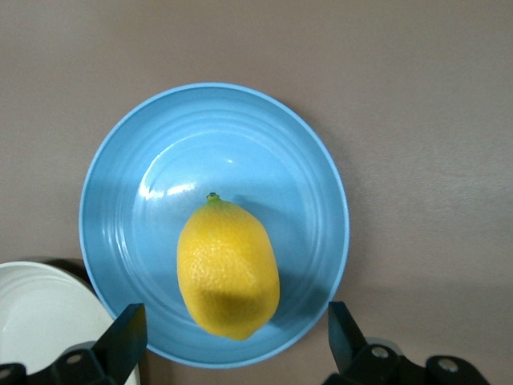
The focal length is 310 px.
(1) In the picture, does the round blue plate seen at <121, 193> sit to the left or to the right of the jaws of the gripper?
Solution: left
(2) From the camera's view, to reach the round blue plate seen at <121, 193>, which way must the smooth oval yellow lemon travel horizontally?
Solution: left
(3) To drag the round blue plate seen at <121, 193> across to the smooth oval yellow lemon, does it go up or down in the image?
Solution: down
